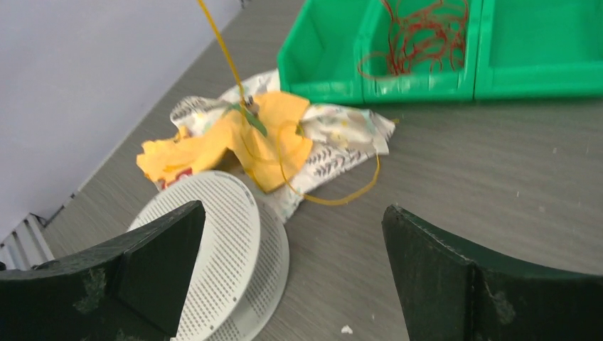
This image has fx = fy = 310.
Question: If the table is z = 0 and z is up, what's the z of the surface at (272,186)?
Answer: 0.7 in

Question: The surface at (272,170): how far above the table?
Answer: 1.3 in

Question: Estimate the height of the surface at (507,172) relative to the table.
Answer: 0.0 in

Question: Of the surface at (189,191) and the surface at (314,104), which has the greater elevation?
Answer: the surface at (189,191)

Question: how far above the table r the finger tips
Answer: 7.3 in

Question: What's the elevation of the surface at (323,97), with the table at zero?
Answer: 1.3 in

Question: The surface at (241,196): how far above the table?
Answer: 2.7 in

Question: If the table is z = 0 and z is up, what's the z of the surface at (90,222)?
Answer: 0.0 in

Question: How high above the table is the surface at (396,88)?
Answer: 1.6 in

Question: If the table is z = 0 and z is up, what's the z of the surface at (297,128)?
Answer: 1.0 in

